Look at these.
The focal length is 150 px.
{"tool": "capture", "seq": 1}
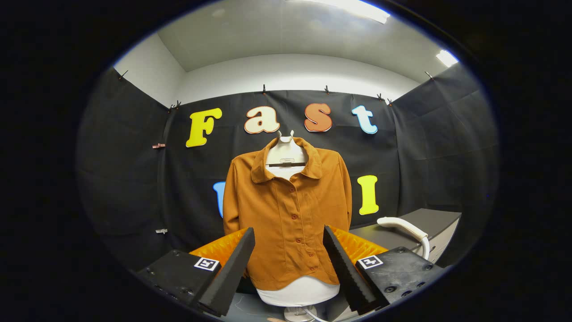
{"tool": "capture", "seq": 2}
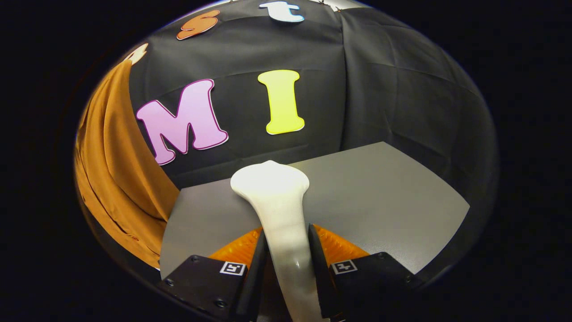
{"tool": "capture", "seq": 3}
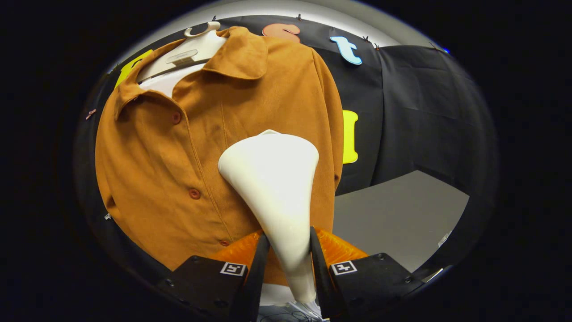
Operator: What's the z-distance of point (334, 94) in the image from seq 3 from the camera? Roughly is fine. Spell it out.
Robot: Eighteen centimetres
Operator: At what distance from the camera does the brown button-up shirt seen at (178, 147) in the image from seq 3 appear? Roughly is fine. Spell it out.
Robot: Twelve centimetres
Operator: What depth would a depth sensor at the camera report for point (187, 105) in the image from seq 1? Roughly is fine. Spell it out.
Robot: Eighty-eight centimetres
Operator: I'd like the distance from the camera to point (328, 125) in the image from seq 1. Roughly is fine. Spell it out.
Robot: Ninety-five centimetres
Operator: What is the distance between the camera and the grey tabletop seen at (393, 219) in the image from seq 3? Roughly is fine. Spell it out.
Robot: Twenty-four centimetres
